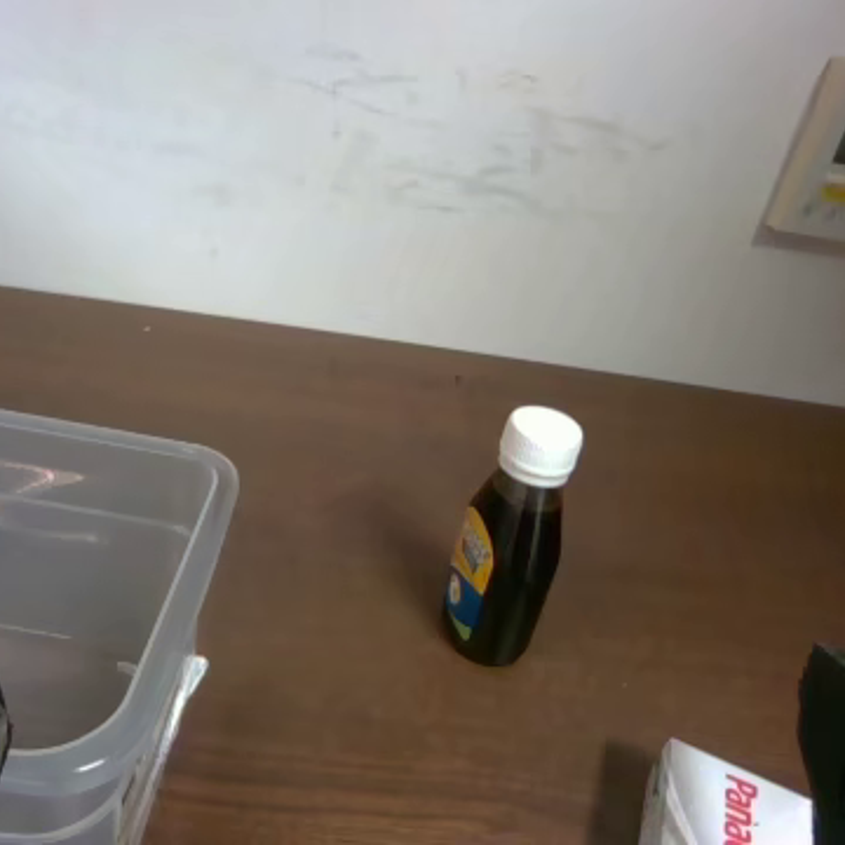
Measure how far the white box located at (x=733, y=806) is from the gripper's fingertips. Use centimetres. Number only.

22.5

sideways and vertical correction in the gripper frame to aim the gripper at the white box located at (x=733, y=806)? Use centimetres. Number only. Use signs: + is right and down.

(12.2, 15.5)

